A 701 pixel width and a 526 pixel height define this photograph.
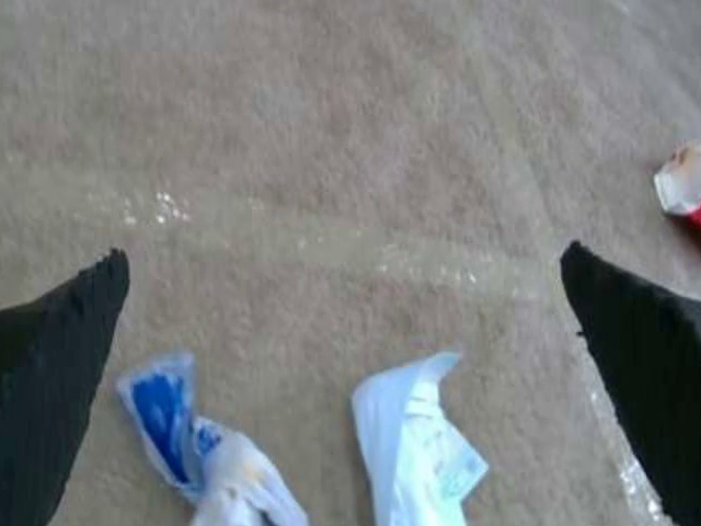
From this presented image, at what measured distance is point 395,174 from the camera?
20.84 inches

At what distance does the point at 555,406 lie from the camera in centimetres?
48.0

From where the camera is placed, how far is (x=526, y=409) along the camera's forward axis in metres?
0.461

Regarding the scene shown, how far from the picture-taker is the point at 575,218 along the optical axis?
64.7 centimetres

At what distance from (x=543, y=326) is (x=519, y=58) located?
0.375m

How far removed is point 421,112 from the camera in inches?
23.71

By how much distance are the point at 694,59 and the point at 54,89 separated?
124.3 centimetres

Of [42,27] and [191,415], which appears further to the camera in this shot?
[42,27]

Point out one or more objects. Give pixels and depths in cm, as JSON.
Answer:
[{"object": "twisted paper", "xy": [245, 505], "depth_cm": 25.9}]

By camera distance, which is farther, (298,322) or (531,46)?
(531,46)

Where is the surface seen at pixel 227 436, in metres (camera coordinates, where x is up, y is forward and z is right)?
(-0.073, 0.292, -0.069)

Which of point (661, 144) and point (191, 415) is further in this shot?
point (661, 144)

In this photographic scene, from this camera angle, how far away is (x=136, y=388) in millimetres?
291

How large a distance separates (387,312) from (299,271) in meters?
0.078

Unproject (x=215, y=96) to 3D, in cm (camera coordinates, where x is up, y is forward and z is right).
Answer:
(10.9, 46.2, -11.9)

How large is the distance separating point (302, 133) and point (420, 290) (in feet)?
0.498

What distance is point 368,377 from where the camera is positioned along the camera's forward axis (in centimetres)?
40.0

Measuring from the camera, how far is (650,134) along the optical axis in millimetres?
872
